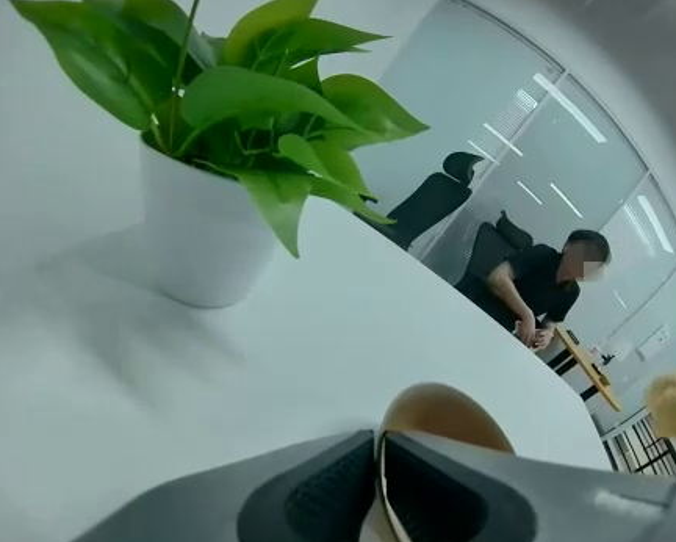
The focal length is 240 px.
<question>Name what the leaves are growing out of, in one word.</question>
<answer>Pot</answer>
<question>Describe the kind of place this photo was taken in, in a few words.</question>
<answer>An office with glass walls</answer>
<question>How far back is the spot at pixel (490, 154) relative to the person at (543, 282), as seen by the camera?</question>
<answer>0.64m.</answer>
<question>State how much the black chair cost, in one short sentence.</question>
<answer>I can't tell the chair's price from the photo.</answer>
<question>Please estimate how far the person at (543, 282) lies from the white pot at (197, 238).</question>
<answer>Close to 1.29m.</answer>
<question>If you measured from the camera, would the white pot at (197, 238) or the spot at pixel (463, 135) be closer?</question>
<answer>Going with the white pot at (197, 238).</answer>
